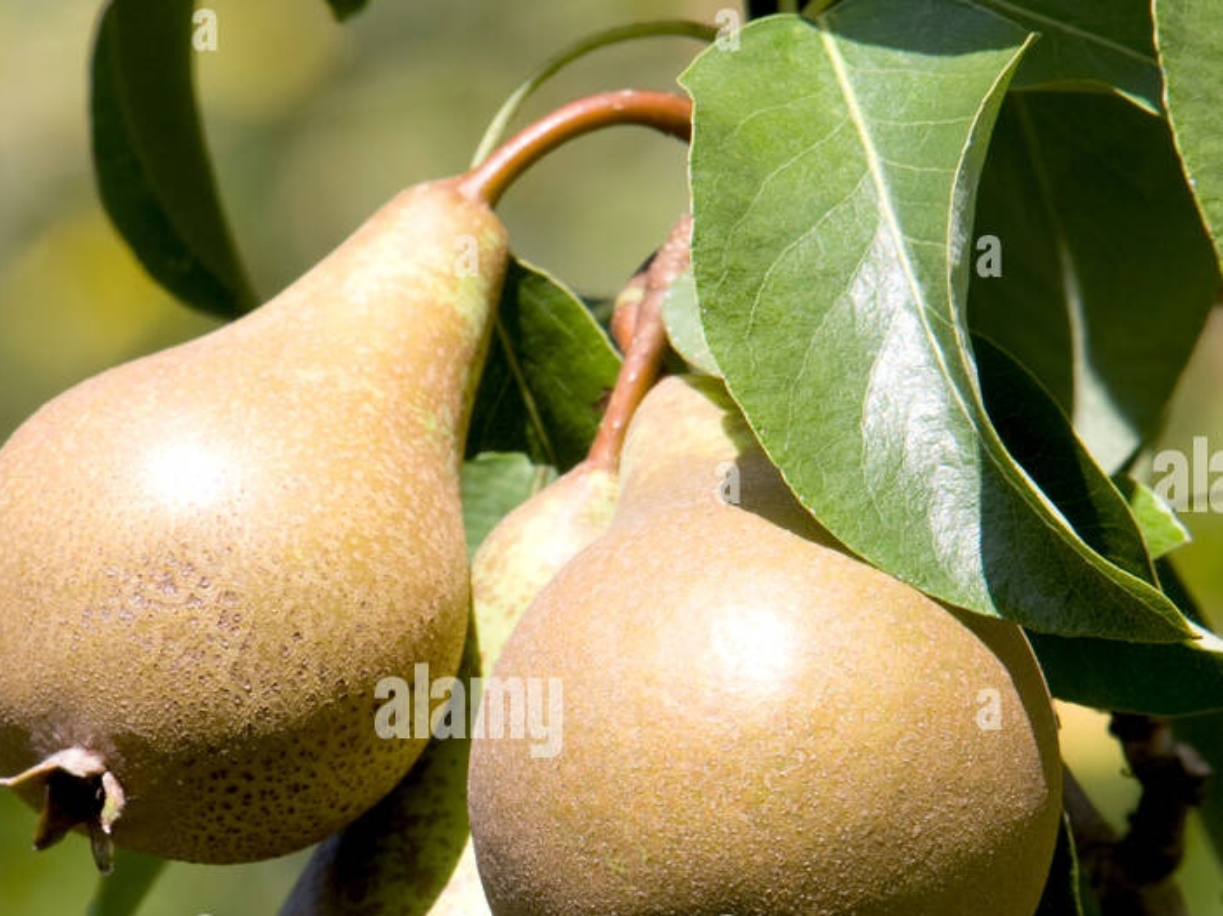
Query: How much is the width of the pear stem at x=640, y=350 (millimeters)?
Result: 5 millimetres.
Query: What's the depth to the pear stem at x=640, y=350?
[a] 258 millimetres [b] 435 millimetres [c] 153 millimetres
Result: b
